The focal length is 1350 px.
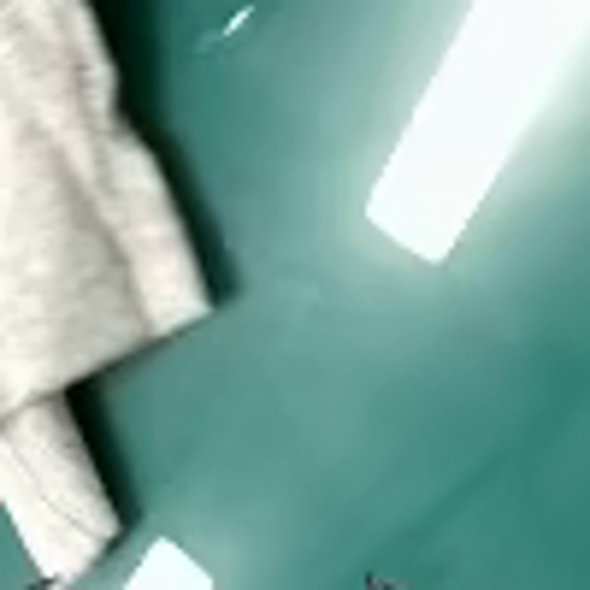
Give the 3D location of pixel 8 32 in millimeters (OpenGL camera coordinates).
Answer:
(-62, 57, -293)

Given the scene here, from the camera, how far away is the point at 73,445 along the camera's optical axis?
1.085ft

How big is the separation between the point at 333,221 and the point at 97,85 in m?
0.059

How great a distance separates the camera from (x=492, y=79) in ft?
0.893

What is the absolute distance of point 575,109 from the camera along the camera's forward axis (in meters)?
0.266

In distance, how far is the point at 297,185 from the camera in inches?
11.75

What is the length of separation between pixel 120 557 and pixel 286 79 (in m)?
0.135

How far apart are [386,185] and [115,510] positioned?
4.60 inches

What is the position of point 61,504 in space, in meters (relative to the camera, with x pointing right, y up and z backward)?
(-0.058, -0.052, -0.333)

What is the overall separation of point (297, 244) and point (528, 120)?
0.190 ft

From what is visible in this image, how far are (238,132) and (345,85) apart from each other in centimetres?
2.8

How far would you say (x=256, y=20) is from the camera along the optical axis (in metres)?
0.294

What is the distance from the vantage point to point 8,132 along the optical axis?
0.980 feet

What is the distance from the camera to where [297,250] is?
30.2cm

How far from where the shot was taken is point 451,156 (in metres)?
0.280

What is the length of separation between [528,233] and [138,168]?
0.086m

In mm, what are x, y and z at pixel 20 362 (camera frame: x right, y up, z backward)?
(-64, -16, -311)

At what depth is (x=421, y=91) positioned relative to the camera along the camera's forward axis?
0.919 feet
